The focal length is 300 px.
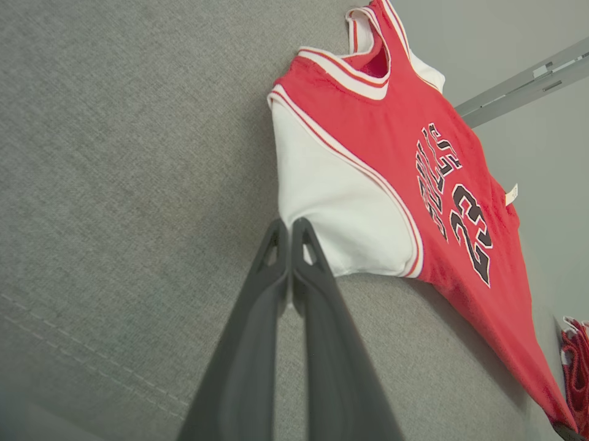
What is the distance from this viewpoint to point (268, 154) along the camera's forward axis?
7.47 inches

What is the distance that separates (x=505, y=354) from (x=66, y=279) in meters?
0.337

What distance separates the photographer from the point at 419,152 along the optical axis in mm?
301

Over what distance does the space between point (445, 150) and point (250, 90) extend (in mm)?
256

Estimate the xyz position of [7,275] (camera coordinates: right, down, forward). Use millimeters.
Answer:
(-118, 23, 114)

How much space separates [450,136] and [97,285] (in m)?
0.388

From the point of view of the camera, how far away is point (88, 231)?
0.426ft

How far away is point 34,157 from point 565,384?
26.00 inches

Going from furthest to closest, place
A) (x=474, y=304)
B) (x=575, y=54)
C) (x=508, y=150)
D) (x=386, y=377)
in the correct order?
(x=508, y=150) → (x=575, y=54) → (x=474, y=304) → (x=386, y=377)

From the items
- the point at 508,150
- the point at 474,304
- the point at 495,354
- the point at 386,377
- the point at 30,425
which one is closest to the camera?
the point at 30,425

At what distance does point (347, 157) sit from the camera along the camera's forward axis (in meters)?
0.186

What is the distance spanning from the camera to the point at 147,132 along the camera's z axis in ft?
0.486

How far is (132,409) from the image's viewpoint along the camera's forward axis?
0.138 m

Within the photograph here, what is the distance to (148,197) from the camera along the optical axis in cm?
14.4

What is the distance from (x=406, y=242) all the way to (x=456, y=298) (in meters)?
0.101

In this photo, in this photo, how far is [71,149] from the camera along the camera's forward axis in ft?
0.421

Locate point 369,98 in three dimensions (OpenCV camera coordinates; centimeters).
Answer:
(6.2, -10.2, 24.9)

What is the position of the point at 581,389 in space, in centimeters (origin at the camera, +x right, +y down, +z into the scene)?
(40.9, 24.3, 43.0)

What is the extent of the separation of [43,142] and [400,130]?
269 millimetres

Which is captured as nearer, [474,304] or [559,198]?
[474,304]

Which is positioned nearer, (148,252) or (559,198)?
(148,252)

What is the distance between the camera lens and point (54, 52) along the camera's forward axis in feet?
0.422

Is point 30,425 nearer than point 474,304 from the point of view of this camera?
Yes
